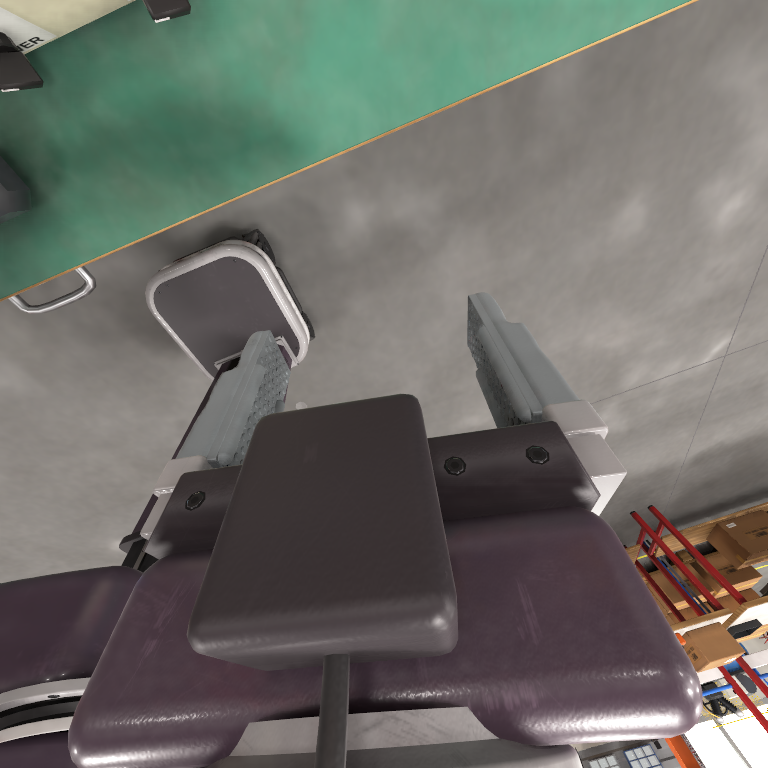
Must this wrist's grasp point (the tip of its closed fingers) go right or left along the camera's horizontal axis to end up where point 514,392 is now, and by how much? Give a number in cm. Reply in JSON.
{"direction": "right", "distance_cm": 4.6}

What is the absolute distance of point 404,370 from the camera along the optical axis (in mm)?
1536

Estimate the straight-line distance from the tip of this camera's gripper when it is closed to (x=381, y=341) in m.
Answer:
1.28

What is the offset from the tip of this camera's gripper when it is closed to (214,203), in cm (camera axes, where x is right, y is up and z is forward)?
(-20.5, 20.1, 23.0)

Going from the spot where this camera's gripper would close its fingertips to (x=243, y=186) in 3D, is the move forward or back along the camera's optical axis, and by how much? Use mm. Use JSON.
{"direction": "forward", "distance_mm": 225}

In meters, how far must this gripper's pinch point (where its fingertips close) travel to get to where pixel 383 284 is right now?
1.19

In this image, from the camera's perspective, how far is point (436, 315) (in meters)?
1.40

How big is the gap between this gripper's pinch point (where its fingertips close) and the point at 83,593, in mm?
281

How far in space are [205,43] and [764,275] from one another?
2444mm

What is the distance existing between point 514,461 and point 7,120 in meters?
0.57

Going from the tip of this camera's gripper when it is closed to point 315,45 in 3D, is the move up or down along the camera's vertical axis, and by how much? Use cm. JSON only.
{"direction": "up", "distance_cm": 33.1}

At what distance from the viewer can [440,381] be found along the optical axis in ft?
5.28

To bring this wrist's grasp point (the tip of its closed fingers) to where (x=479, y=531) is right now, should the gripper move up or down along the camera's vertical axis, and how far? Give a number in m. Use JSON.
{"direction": "down", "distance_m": 0.051}

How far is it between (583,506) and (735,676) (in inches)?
318.45

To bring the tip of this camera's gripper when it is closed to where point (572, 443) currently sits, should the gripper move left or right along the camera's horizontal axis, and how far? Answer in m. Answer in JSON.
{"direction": "right", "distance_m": 0.054}

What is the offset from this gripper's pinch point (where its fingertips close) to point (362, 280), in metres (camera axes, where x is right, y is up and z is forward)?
(-0.081, 0.396, 1.102)

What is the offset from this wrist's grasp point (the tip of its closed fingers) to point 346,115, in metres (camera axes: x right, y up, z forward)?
(-0.038, 0.288, 0.203)

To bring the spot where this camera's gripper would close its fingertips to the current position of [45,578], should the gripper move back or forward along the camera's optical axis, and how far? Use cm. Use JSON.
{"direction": "forward", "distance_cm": 7.6}

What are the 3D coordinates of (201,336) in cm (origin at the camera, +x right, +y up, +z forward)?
(-60.9, 15.9, 103.4)

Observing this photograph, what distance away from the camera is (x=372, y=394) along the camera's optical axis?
1.59 metres
